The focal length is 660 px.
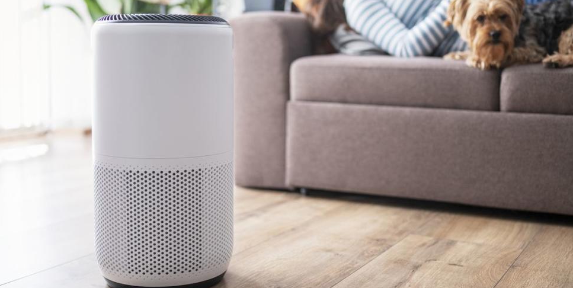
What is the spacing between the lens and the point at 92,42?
1.40 m

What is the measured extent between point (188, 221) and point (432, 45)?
1357 millimetres

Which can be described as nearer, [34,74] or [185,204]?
[185,204]

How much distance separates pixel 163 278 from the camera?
4.60 feet

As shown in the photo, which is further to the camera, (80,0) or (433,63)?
(80,0)

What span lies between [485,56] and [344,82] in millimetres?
490

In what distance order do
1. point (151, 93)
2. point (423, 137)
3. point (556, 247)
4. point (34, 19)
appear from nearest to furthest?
point (151, 93) → point (556, 247) → point (423, 137) → point (34, 19)

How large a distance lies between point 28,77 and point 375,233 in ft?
7.98

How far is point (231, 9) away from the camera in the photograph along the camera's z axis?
424cm

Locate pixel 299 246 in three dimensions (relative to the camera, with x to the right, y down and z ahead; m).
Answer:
(0.04, 0.28, 1.80)

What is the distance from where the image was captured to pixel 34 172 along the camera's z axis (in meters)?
2.80

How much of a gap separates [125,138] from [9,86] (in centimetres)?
243

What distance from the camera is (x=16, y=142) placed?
3506mm

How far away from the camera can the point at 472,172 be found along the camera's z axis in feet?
7.01

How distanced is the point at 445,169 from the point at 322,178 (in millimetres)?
452

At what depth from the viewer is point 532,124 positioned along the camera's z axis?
80.2 inches

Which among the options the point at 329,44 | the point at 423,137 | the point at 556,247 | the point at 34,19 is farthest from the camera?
the point at 34,19

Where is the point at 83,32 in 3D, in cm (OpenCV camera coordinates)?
(-116, -64, 384)

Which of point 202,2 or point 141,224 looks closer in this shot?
point 141,224

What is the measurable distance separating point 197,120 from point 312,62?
3.53 ft

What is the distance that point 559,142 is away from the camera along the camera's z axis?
201 centimetres

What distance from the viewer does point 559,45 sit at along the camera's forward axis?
223cm

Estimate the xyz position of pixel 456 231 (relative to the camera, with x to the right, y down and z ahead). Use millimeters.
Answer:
(510, 262, 1969)
